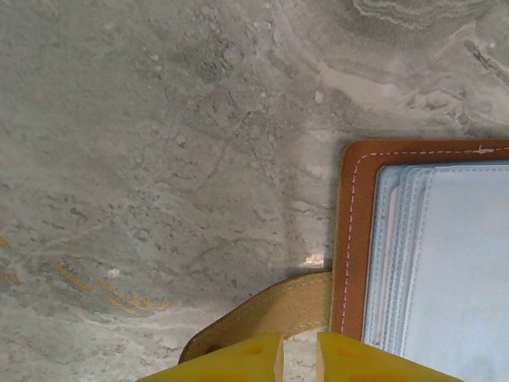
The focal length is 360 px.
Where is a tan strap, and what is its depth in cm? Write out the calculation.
Position in the image: (293, 306)
Edge pixels: (196, 334), (331, 296)
Apparent size = sqrt((331 - 196)^2 + (334 - 296)^2) = 140 px
Actual size: about 4.4 cm
Distance = focal length * actual size / apparent size = 360 * 4.4 / 140 = 11.3 cm
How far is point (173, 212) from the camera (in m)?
0.096
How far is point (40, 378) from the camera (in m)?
0.105
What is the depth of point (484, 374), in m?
0.131
